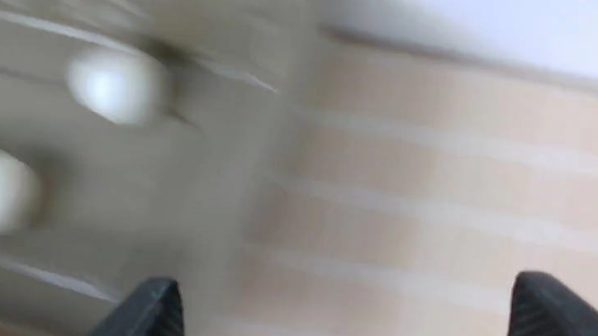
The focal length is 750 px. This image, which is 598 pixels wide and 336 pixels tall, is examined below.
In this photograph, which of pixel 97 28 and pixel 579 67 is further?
pixel 97 28

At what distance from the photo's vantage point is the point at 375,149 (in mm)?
387

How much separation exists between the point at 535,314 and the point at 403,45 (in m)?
0.309

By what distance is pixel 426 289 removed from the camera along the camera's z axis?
37.0cm

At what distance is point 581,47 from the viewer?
1.156ft

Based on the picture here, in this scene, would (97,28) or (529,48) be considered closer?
(529,48)

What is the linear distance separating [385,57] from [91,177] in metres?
0.169

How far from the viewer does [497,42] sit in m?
0.373

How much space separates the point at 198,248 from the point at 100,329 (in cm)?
28.8

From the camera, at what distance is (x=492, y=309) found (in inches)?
14.36

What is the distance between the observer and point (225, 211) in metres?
0.298

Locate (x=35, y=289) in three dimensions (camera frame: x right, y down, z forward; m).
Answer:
(-0.135, 0.062, 0.392)

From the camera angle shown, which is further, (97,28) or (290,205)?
(97,28)

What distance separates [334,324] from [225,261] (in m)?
0.100

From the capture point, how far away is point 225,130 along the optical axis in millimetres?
398

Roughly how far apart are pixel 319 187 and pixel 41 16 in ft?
0.611

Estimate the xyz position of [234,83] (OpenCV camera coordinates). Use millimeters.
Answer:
(-35, -46, 403)

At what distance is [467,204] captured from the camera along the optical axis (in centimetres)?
37.6

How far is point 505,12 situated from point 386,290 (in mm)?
145

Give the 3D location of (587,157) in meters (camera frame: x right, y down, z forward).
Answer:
(0.145, -0.005, 0.373)

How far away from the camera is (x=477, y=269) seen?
369 mm
